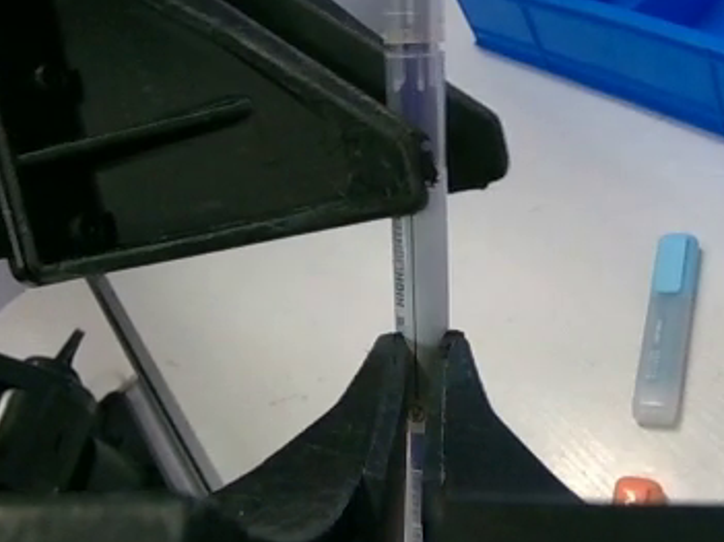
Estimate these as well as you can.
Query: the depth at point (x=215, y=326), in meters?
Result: 0.627 m
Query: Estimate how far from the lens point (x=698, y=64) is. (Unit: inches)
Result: 18.1 in
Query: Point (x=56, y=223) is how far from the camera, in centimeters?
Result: 16.4 cm
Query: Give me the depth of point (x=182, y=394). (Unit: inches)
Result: 23.6 in
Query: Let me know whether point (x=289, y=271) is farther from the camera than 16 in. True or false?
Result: true
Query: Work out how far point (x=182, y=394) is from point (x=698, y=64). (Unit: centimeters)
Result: 41.3 cm
